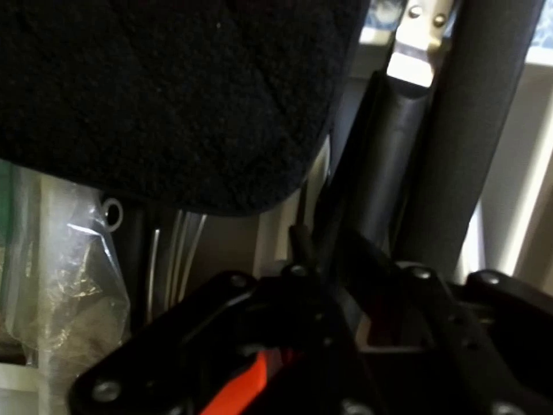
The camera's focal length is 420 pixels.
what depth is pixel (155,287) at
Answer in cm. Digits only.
21.4
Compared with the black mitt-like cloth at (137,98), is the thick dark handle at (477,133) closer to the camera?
No.
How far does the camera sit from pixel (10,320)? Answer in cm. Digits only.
20.9
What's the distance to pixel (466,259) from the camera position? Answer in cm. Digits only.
19.4
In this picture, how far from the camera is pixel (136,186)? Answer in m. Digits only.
0.156
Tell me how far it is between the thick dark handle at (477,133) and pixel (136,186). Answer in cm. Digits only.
13.4
